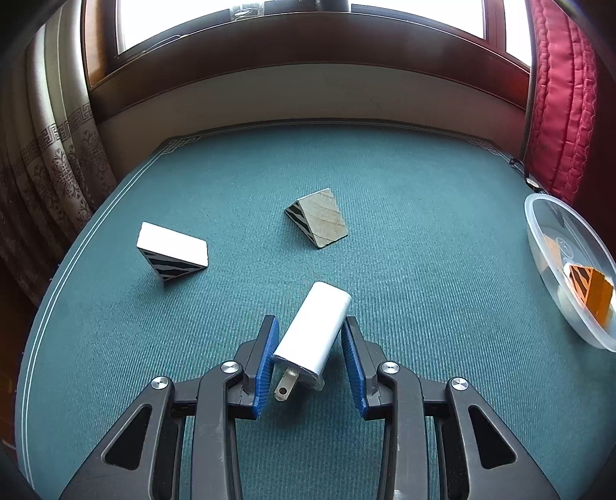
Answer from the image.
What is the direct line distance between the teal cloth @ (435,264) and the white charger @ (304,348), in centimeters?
About 13.0 cm apart.
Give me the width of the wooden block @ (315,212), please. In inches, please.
Looks like 1.4 in.
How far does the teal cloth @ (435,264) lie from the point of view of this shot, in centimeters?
I'd say 16.7 cm.
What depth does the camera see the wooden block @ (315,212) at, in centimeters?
About 18.1 cm.
